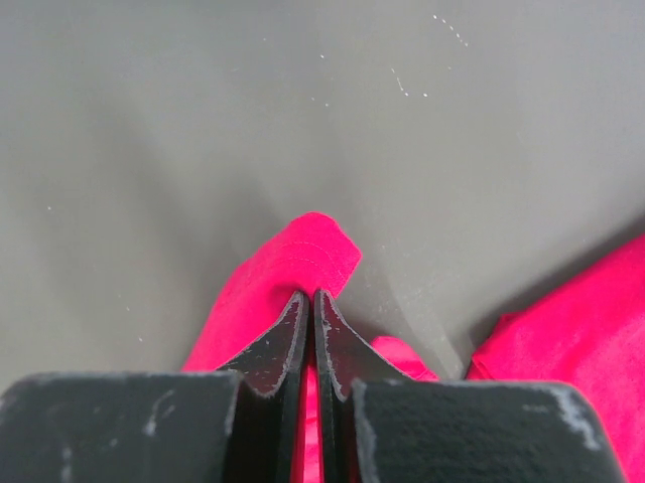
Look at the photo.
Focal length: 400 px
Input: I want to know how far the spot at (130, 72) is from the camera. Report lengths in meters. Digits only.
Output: 0.214
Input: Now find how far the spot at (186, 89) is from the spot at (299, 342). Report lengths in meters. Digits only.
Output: 0.181
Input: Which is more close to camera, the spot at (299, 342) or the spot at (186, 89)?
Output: spot at (299, 342)
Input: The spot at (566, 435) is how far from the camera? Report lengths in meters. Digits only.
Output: 0.031
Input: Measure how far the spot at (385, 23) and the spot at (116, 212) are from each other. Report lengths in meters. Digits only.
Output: 0.192
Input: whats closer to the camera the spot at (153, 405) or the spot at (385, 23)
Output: spot at (153, 405)
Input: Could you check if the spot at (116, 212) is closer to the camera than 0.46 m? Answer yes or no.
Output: yes
